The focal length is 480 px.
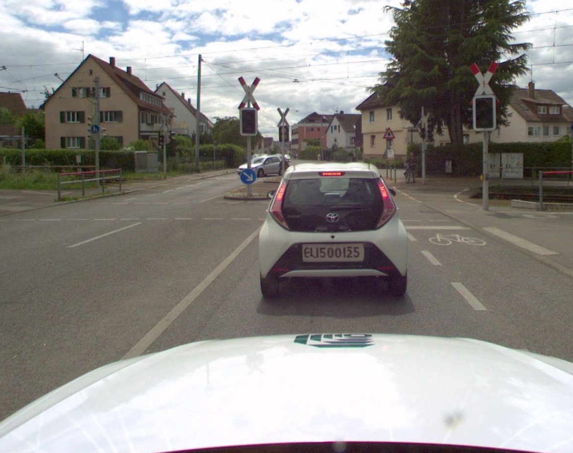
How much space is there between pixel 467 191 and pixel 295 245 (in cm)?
1832

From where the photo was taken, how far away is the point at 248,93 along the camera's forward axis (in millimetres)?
17005

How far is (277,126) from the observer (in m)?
29.4

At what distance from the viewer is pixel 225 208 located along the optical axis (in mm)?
14467

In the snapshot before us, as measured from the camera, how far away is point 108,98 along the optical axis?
54517 mm

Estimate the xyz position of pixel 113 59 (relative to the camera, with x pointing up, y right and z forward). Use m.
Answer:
(20.57, -21.31, 58.68)

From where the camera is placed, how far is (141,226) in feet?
36.3

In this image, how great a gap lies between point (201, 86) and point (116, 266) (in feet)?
116

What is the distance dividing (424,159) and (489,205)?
9.15 meters

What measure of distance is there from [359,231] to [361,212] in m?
0.20

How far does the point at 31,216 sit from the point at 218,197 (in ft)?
21.1

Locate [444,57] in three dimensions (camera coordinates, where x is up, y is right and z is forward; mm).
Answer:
(9754, 9331, 26208)

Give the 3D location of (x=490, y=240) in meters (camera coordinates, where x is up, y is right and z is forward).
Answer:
(-0.25, 3.68, 8.41)

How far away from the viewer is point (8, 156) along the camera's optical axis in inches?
1542

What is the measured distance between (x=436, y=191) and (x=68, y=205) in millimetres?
14828

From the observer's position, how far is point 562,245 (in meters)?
7.49

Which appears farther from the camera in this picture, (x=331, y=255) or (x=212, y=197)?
(x=212, y=197)

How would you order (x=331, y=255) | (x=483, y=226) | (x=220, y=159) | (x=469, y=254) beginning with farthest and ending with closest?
1. (x=220, y=159)
2. (x=483, y=226)
3. (x=469, y=254)
4. (x=331, y=255)

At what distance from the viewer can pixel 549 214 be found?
38.1 feet

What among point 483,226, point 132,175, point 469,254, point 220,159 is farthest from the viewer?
point 220,159

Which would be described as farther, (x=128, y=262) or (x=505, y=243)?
(x=505, y=243)

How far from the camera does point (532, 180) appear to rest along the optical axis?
23.6 metres

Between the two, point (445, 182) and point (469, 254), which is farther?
point (445, 182)
